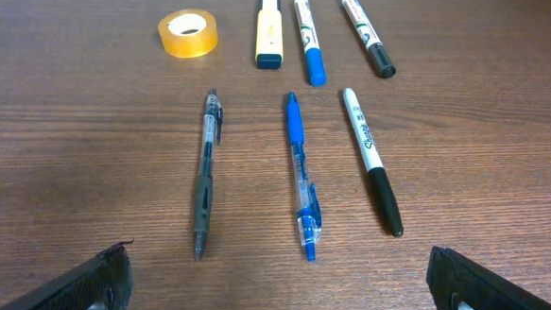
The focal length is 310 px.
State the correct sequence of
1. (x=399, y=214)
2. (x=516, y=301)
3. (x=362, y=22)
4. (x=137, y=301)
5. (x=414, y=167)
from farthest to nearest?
(x=362, y=22), (x=414, y=167), (x=399, y=214), (x=137, y=301), (x=516, y=301)

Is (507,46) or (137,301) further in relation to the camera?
(507,46)

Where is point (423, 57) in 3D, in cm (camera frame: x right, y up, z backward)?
(15.7, 10.4, -31.7)

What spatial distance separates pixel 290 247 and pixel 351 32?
0.25m

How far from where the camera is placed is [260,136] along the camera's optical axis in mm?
250

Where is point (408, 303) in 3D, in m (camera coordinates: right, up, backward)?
(0.081, -0.090, -0.184)

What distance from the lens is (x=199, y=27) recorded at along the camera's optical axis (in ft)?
0.98

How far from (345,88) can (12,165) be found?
0.898 feet

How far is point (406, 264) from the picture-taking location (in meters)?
0.20

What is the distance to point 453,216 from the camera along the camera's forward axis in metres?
0.22

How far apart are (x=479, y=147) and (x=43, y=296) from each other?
291mm

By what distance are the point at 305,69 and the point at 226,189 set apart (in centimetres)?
14.7

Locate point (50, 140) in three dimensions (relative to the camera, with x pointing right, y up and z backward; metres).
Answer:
(-0.175, 0.011, -0.240)

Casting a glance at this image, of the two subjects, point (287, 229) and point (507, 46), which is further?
point (507, 46)

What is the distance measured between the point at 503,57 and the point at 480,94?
78 mm

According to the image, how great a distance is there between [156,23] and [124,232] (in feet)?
0.77

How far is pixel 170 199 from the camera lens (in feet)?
0.71

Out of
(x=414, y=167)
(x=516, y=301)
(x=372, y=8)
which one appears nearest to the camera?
(x=516, y=301)

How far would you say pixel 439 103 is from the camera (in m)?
0.28

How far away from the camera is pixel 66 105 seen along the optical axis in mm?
261

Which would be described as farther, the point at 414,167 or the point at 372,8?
the point at 372,8

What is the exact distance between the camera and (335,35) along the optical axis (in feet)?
1.09

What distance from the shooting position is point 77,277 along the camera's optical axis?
0.07 m
